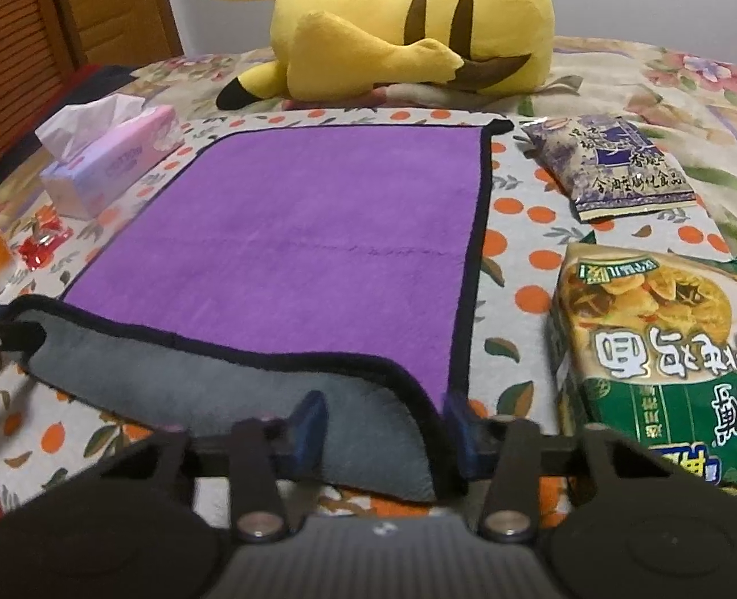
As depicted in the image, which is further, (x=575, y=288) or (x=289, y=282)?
(x=289, y=282)

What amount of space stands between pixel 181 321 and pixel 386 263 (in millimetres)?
128

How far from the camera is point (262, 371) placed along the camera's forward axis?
19.2 cm

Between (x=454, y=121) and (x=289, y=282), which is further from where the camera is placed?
(x=454, y=121)

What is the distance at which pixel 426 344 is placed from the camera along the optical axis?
0.203 m

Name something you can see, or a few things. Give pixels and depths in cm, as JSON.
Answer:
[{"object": "green noodle pack", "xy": [686, 359], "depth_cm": 13.1}, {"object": "purple snack bag", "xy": [611, 167], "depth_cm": 26.2}]

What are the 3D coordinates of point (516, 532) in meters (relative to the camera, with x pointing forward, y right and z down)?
(0.053, 0.021, 0.034)

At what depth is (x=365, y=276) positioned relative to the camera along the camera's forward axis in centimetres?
24.3

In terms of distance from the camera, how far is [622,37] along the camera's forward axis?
1.095 meters

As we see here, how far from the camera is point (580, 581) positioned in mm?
39

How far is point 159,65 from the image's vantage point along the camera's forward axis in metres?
0.840

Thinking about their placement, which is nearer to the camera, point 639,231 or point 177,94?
point 639,231

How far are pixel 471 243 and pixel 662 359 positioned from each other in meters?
0.140

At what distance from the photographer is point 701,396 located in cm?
12.0

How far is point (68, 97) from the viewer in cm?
67.7

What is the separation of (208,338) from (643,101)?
23.73 inches

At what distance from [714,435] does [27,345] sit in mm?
363

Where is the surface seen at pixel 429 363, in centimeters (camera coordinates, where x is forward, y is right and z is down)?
(19.5, 2.9, 3.0)
